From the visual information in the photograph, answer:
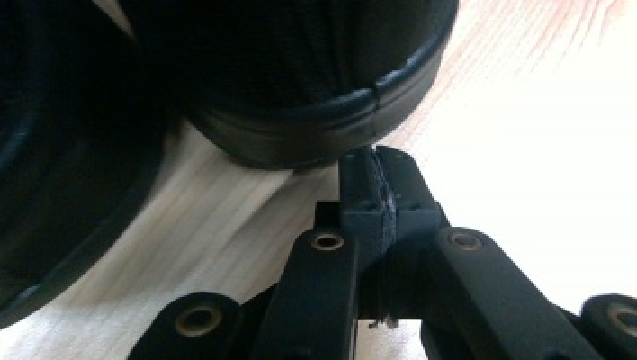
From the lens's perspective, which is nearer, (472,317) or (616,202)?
(472,317)

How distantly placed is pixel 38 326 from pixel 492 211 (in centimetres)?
13.5

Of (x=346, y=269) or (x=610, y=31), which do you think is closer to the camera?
(x=346, y=269)

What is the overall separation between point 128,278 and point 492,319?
0.099 metres

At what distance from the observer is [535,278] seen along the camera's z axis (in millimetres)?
117

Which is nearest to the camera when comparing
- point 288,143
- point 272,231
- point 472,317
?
point 472,317

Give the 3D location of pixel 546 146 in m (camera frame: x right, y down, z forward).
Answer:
(0.074, -0.011, 0.123)

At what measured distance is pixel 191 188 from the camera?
4.65 inches

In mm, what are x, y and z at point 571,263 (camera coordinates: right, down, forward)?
(79, 26, 118)

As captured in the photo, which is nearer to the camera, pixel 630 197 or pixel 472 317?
pixel 472 317

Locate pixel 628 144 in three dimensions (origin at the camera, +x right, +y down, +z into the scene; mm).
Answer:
(103, -12, 124)

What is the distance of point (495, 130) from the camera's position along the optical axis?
0.404ft

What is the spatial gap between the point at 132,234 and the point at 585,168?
5.60 inches

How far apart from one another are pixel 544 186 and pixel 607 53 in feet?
0.176

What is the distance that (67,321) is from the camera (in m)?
0.113

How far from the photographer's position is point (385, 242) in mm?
80

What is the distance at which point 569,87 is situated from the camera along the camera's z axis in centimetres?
12.6

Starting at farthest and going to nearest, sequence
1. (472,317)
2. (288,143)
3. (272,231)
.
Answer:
(272,231) > (288,143) > (472,317)

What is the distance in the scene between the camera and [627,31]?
0.424ft

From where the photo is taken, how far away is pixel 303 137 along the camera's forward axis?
0.096m

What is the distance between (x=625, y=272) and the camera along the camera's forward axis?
4.66 inches

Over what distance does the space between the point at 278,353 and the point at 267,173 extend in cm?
7.3
